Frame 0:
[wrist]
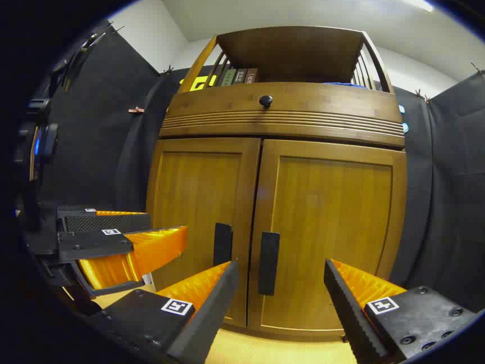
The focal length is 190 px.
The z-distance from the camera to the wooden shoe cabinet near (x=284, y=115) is 33.3 cm.
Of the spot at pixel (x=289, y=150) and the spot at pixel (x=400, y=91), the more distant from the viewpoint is the spot at pixel (x=400, y=91).
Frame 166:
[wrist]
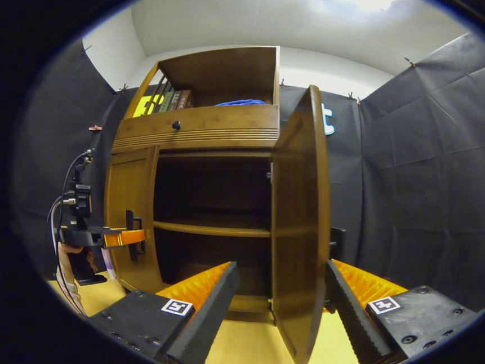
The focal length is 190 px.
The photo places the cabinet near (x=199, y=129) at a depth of 49.0 cm.
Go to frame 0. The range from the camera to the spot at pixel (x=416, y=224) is 64.8 cm.
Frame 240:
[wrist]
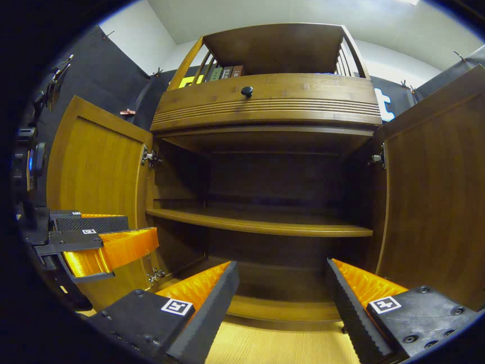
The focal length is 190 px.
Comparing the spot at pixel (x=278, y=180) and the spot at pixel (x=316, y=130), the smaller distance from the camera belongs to the spot at pixel (x=316, y=130).
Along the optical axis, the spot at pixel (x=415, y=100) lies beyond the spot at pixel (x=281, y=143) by 24.2 cm.
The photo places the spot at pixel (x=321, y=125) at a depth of 32.4 cm.
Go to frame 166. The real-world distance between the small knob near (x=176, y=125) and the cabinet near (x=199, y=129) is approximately 7.5 cm.
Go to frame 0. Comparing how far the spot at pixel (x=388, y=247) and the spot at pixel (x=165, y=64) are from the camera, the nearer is the spot at pixel (x=388, y=247).
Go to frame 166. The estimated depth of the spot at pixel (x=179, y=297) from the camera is 8.6 cm.
